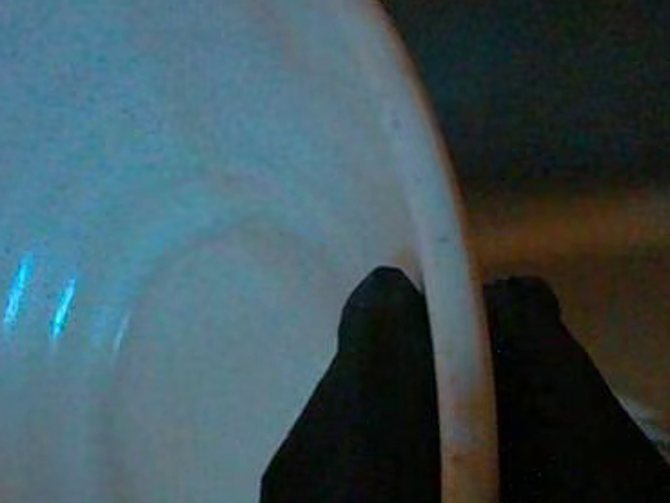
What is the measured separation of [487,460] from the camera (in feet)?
0.213

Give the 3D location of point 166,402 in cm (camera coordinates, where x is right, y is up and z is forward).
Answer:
(-3.2, -2.9, 14.2)

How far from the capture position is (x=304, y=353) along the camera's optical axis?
123 mm

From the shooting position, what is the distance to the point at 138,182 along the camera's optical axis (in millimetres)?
149

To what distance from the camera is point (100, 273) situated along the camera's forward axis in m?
0.157

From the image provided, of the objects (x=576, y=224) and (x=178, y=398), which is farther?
(x=576, y=224)

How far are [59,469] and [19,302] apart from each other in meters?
0.037

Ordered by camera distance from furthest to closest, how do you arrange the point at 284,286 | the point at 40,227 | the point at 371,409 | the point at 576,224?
the point at 576,224 > the point at 40,227 > the point at 284,286 > the point at 371,409

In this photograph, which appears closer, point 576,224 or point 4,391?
point 4,391

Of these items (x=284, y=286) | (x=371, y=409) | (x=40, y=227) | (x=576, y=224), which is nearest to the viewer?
(x=371, y=409)

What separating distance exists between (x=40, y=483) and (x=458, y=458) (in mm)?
126

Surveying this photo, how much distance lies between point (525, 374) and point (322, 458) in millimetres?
21

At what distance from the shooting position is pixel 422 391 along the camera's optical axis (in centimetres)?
7.0

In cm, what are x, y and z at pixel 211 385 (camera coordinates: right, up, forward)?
(-2.2, -2.4, 13.5)

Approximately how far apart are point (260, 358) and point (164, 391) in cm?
2.5

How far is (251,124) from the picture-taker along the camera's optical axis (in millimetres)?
125

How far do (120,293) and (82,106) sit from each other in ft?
0.124

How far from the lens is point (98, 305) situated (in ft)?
0.517

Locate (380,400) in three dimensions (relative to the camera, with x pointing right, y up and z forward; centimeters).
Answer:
(0.4, -1.4, 6.7)

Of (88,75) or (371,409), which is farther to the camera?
(88,75)

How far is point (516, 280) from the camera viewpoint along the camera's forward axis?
0.081 meters

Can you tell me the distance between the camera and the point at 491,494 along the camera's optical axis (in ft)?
0.211
